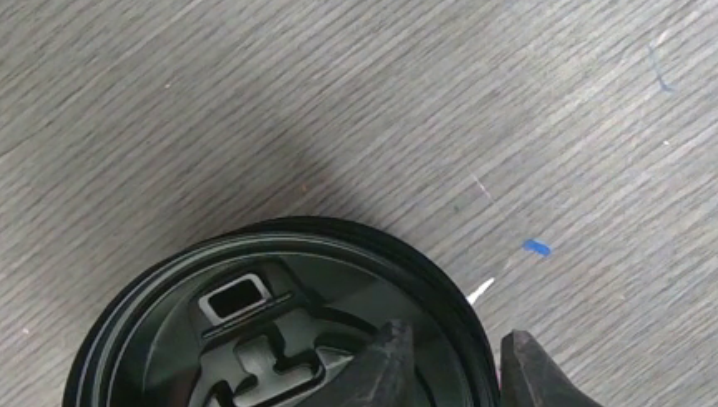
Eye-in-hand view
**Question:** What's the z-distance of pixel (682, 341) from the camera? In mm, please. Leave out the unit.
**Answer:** 194

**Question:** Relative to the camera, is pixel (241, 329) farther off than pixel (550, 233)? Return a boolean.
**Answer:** false

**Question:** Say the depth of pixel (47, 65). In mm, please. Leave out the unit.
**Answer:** 188

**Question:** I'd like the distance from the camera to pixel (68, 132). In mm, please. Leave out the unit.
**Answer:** 190

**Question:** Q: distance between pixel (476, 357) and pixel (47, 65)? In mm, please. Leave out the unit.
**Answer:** 124

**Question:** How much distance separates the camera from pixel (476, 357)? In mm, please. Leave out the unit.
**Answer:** 159

